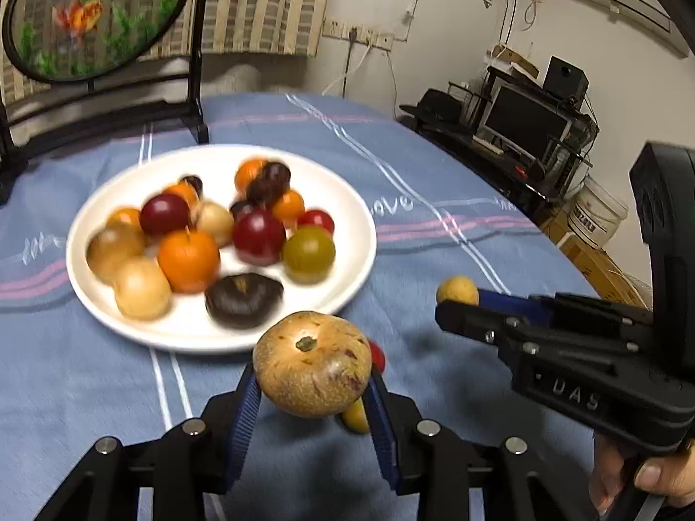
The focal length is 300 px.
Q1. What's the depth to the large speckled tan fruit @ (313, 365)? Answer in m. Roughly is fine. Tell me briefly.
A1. Approximately 0.10 metres.

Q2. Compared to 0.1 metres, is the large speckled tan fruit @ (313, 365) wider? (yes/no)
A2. No.

